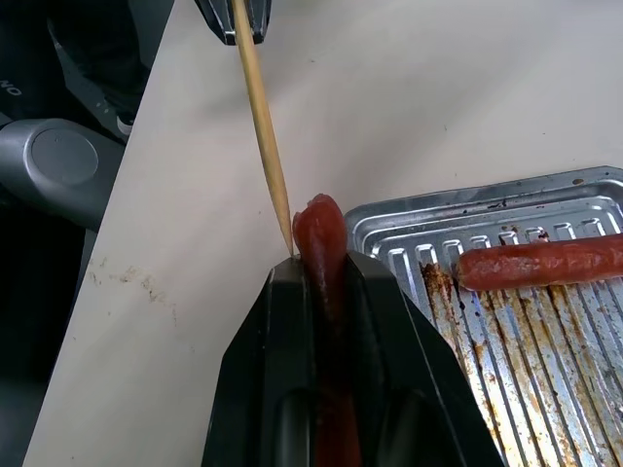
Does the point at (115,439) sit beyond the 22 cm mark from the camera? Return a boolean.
false

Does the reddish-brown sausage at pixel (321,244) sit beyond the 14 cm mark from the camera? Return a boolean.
false

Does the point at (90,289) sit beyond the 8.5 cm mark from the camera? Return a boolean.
true

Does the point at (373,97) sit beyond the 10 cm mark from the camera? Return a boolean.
true

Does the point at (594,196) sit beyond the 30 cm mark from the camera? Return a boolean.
false

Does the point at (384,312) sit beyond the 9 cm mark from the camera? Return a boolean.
false

